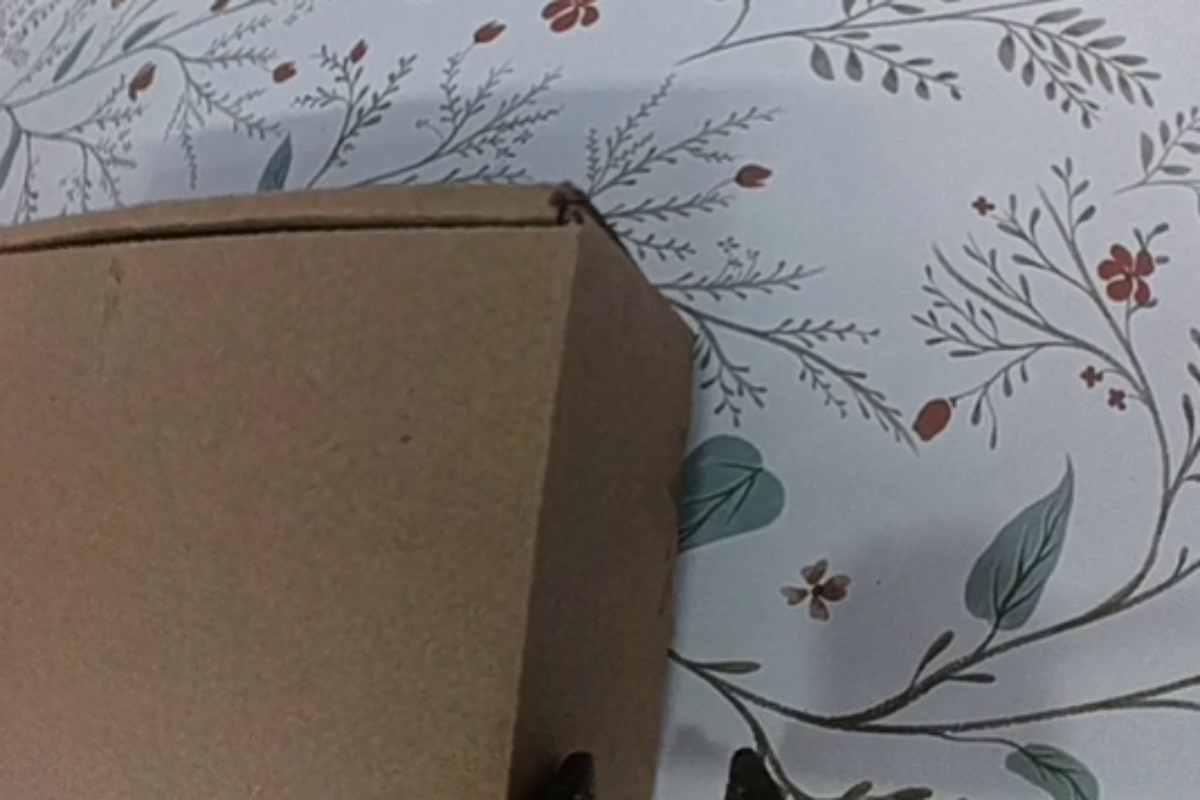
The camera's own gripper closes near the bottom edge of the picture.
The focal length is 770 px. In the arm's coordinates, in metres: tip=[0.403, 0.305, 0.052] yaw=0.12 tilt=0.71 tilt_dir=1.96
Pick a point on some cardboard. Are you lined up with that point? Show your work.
Cardboard: at (302, 475)
Spot straight below the gripper: (707, 724)
Error right in the picture: about -0.041 m
Error up in the picture: about 0.040 m
Picture right, in the arm's axes = (cos(yaw), sin(yaw)) = (cos(0.12), sin(0.12)) = (0.993, 0.120)
Picture up, in the arm's axes = (-sin(yaw), cos(yaw)) = (-0.120, 0.993)
Move = error right * picture right + error up * picture up = -0.041 * (0.993, 0.120) + 0.040 * (-0.120, 0.993) = (-0.046, 0.035) m
Target = tip + move = (0.403, 0.305) + (-0.046, 0.035) = (0.357, 0.340) m
Length of the move = sqrt((-0.046)^2 + 0.035^2) = 0.058 m
Lined up (within 0.02 m)? 0.058 >= 0.02, so no
